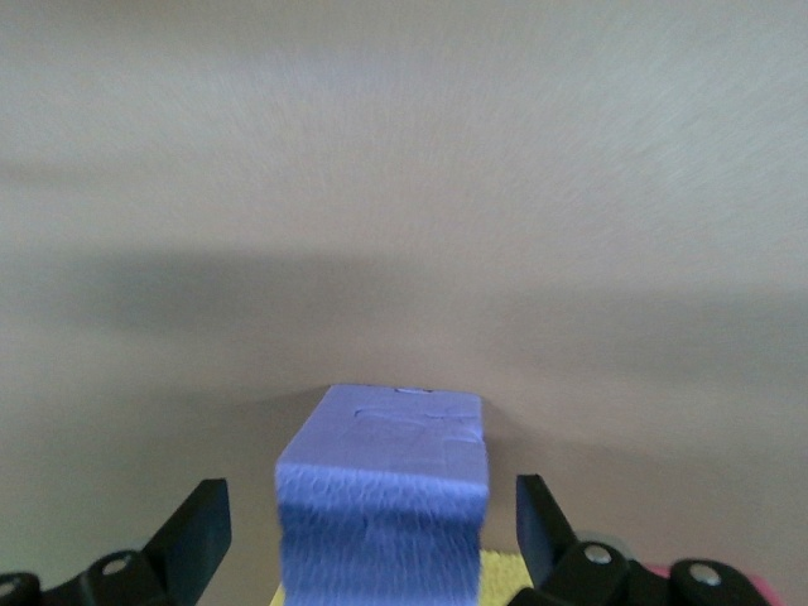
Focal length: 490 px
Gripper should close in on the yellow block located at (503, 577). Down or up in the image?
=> down
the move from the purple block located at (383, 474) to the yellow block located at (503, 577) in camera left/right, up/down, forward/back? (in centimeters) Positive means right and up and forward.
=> (4.5, -6.3, 6.0)
